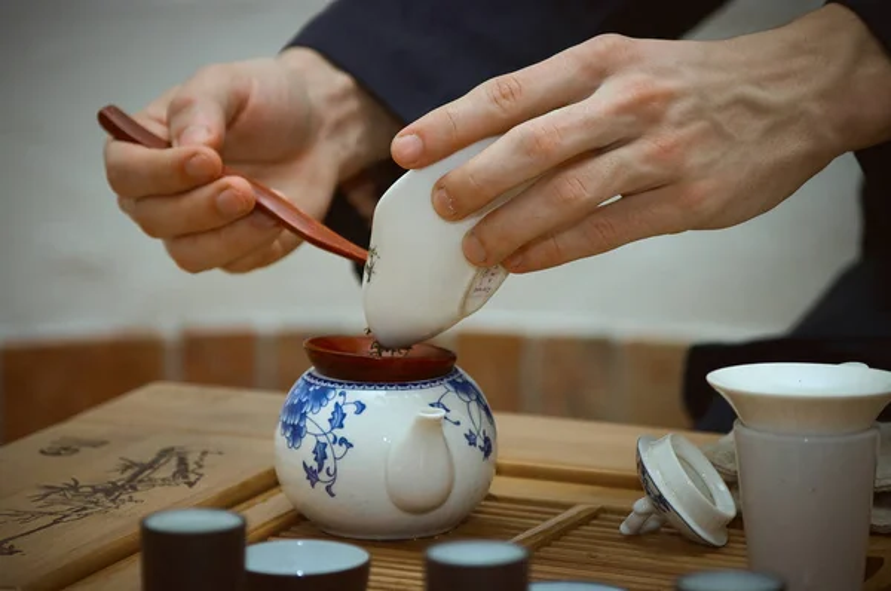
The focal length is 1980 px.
The distance from the camera to the white ceramic vessel near (385,453) comes out to 814 mm.
The white ceramic lid near (680,492) sits 826 mm from the camera.
Of the point at (394,253) and the wooden tea spoon near (262,192), the camera is farther from the wooden tea spoon near (262,192).
In this image, the depth of the point at (811,24) is roughly 903 mm.
Of the point at (801,251) and the point at (135,493), the camera is farther from the point at (801,251).
